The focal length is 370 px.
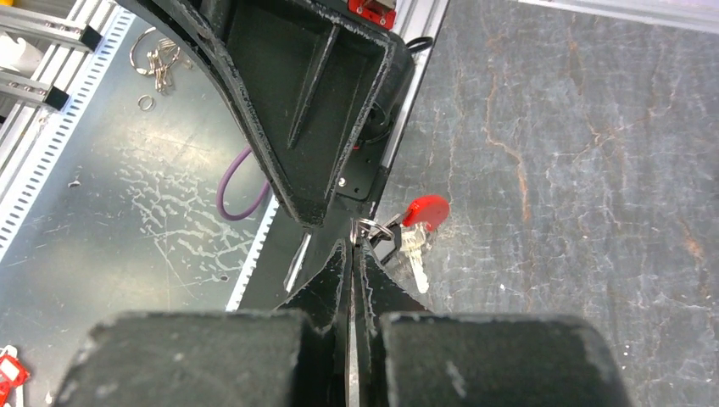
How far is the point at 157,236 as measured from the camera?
0.472 m

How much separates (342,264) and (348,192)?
0.333m

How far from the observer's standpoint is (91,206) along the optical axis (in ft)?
1.633

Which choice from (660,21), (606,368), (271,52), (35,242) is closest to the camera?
(606,368)

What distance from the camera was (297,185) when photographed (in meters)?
0.149

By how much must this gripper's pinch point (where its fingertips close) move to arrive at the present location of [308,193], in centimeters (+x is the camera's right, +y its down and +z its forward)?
(-1.9, -2.1, 0.2)

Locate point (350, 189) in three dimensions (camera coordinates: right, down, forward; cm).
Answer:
(-0.9, -1.8, 44.4)

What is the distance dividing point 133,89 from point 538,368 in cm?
64.1

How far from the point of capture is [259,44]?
0.133 meters

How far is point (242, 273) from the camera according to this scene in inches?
17.45

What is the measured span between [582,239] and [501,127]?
0.515 feet

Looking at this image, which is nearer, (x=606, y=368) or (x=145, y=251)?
(x=606, y=368)

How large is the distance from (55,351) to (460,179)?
0.543 meters

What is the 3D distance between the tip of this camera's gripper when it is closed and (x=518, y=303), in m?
0.314

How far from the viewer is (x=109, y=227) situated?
0.486m

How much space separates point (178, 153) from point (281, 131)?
418 mm

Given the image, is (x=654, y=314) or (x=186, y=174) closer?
(x=654, y=314)

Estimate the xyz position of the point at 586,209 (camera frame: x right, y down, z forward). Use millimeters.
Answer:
(256, 6, 407)

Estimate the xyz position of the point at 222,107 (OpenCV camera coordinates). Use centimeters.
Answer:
(-18.7, -13.5, 50.7)

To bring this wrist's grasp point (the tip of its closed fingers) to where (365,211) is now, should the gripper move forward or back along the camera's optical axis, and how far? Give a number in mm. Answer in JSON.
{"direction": "forward", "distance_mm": 292}

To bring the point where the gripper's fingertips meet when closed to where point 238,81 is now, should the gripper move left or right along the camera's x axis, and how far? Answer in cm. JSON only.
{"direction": "left", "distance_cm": 4.1}

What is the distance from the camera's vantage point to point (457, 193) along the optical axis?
43.3cm

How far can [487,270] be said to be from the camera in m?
0.407

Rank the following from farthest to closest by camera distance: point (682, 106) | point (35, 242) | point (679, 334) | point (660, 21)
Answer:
1. point (35, 242)
2. point (660, 21)
3. point (682, 106)
4. point (679, 334)

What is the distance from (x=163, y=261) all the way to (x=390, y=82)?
0.355 metres

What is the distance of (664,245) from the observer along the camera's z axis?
1.269 feet
